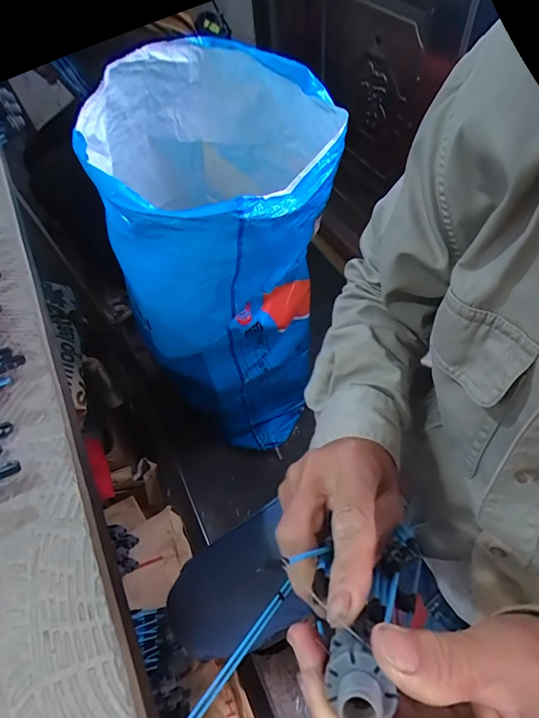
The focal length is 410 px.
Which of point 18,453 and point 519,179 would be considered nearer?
point 519,179

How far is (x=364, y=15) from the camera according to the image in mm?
1073

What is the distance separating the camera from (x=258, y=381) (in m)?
0.959

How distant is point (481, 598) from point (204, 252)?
1.472 feet

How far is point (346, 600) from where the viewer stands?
16.1 centimetres

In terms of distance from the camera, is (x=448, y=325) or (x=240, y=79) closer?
(x=448, y=325)

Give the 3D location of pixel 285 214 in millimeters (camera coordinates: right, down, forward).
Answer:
(20, -183, 512)

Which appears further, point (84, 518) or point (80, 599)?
point (84, 518)

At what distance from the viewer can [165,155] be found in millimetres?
766

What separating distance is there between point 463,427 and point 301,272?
595mm

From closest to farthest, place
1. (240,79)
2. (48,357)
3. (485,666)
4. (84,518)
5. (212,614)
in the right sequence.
(485,666), (84,518), (48,357), (212,614), (240,79)

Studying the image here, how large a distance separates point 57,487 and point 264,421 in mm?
792

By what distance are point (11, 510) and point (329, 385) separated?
0.841ft

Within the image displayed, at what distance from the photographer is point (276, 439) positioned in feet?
3.515

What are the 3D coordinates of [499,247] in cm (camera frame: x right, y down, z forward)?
(12.6, -6.1, 22.3)

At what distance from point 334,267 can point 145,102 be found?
88.0cm

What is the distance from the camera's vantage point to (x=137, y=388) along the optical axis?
46.84 inches

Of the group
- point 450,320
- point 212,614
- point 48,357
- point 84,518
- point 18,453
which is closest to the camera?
point 450,320

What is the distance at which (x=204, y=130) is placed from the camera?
74.6cm

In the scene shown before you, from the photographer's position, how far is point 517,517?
0.244 metres

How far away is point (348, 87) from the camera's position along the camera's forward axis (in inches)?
45.04

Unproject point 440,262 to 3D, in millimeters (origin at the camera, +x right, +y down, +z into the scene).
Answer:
(116, -65, 274)

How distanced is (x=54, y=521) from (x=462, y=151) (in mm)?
350
